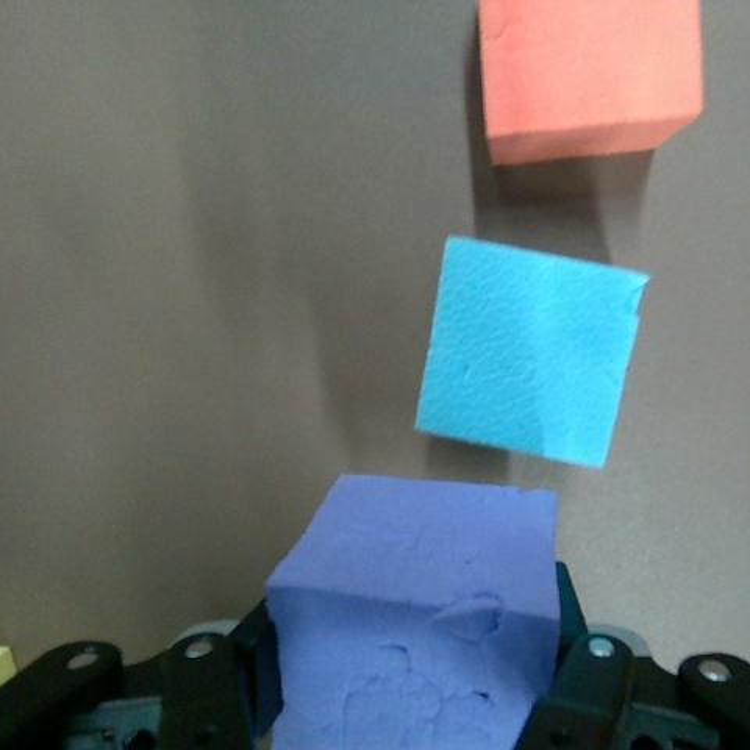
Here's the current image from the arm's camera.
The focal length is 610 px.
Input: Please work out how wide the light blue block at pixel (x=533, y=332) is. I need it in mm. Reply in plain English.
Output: It measures about 57 millimeters.
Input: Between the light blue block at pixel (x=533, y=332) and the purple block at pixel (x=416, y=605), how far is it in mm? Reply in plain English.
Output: My estimate is 86 millimeters.
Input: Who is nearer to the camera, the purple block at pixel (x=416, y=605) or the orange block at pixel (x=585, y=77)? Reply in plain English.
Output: Should be the purple block.
